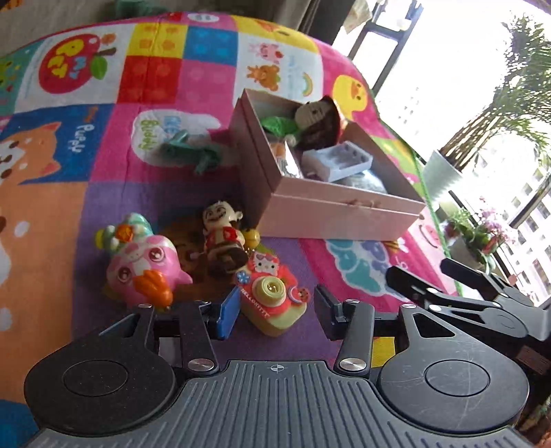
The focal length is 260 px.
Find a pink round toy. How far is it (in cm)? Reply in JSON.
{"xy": [144, 271], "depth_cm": 13.5}
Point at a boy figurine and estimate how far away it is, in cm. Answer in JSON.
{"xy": [224, 241], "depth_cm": 17.9}
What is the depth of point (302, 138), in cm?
31.1
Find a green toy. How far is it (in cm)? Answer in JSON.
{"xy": [205, 158], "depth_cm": 24.9}
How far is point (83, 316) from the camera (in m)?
0.126
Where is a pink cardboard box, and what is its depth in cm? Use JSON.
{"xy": [282, 206], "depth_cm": 21.1}
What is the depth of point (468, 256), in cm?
129.6
